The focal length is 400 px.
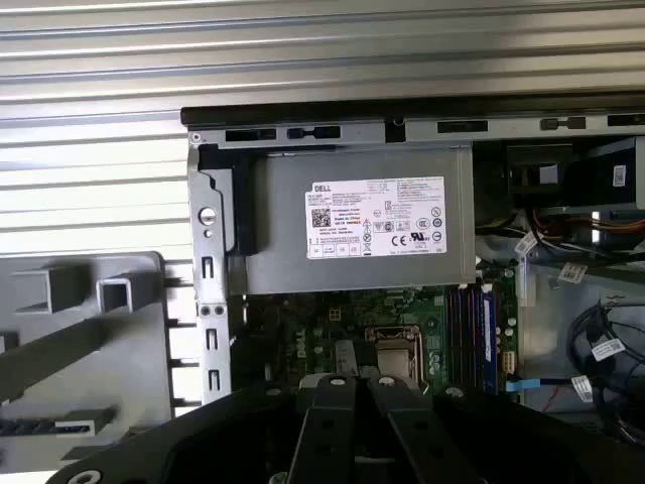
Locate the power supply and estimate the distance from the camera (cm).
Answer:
(353,217), 22.2 cm

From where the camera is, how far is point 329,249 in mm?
223

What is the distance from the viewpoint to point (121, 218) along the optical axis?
14.80 inches

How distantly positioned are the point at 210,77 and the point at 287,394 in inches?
13.21

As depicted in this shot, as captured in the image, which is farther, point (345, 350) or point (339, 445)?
point (345, 350)

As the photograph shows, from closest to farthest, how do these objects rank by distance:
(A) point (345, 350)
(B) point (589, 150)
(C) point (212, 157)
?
(A) point (345, 350)
(C) point (212, 157)
(B) point (589, 150)

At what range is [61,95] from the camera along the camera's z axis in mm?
369

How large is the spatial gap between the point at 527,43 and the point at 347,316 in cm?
30.1

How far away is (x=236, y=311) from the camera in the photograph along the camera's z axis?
233mm

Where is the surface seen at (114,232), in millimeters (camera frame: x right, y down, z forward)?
(-199, -13, 377)

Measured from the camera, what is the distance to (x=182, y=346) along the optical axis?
0.383 m

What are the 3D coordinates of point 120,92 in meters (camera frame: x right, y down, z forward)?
(-0.189, -0.144, 0.369)

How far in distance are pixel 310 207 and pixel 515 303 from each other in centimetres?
25.4

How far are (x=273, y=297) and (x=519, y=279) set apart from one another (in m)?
0.231

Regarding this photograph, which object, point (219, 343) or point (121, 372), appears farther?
point (121, 372)

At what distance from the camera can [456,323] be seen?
1.200 feet

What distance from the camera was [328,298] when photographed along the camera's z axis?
36.8cm

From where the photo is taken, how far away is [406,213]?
0.729 feet
